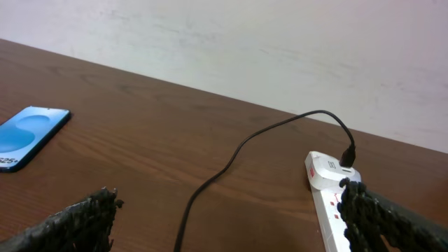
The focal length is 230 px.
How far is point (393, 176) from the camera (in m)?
0.423
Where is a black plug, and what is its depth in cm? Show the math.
Pixel: (348, 156)
Edge pixels: (344, 166), (353, 145)
Span in pixels = sqrt((353 - 344)**2 + (166 - 145)**2) = 23 px
Real span ~ 3.4 cm
Depth = focal length * real span / span in pixels = 230 * 3.4 / 23 = 34.0 cm
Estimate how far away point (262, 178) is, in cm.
36.2
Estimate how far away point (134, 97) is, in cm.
52.3
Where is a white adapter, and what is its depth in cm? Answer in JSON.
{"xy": [325, 172], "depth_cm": 31.6}
